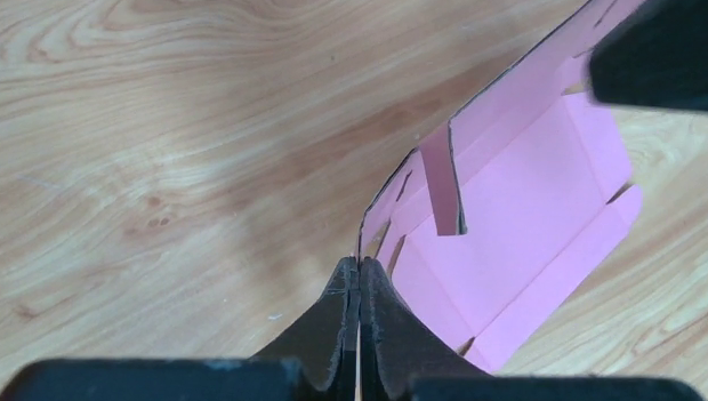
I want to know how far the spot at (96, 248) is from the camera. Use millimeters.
Its depth is about 244 mm.
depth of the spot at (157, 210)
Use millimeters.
252 mm, roughly.
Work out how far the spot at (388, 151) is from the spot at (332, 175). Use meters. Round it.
roughly 0.03 m
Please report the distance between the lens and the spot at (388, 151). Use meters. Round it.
Around 0.28 m.
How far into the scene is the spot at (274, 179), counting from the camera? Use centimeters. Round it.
About 26 cm from the camera.
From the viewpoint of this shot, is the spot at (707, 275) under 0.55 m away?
Yep
